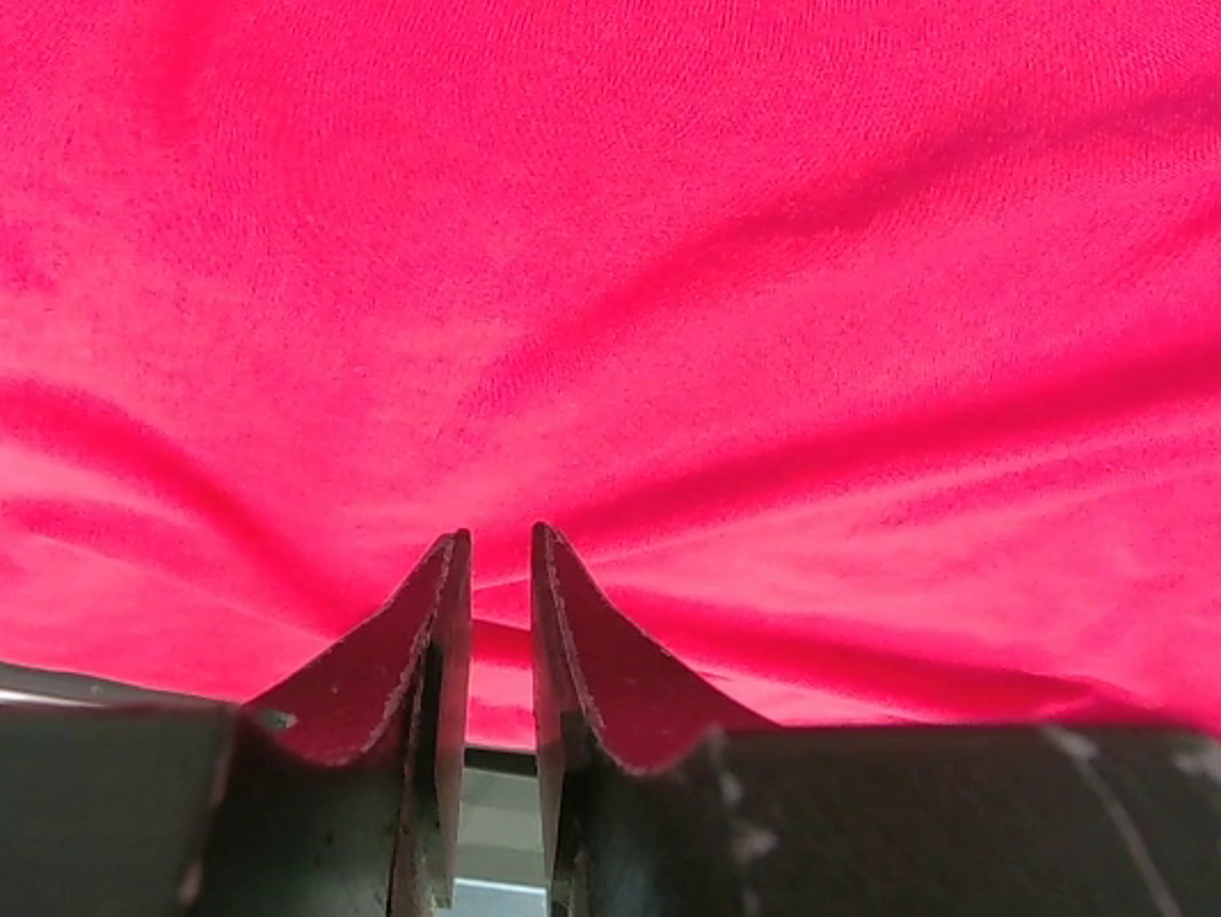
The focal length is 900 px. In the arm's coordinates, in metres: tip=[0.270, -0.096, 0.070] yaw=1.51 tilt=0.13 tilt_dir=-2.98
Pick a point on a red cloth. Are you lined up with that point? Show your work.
Red cloth: at (517, 229)
Going straight down, the gripper lands at: (506, 332)
Gap right in the picture: about 0.002 m
Gap up in the picture: about 0.025 m
Picture right, in the arm's axes = (cos(yaw), sin(yaw)) = (cos(1.51), sin(1.51)) = (0.061, 0.998)
Picture up, in the arm's axes = (-sin(yaw), cos(yaw)) = (-0.998, 0.061)
Move = gap right * picture right + gap up * picture up = 0.002 * (0.061, 0.998) + 0.025 * (-0.998, 0.061) = (-0.025, 0.004) m
Target = tip + move = (0.270, -0.096) + (-0.025, 0.004) = (0.245, -0.092) m
Length of the move = sqrt((-0.025)^2 + 0.004^2) = 0.025 m
Lined up (within 0.02 m)? 0.025 >= 0.02, so no
